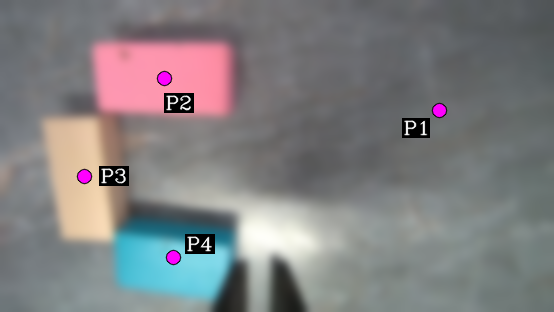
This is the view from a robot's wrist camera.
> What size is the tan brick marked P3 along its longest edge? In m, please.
0.06 m
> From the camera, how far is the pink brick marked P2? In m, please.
0.11 m
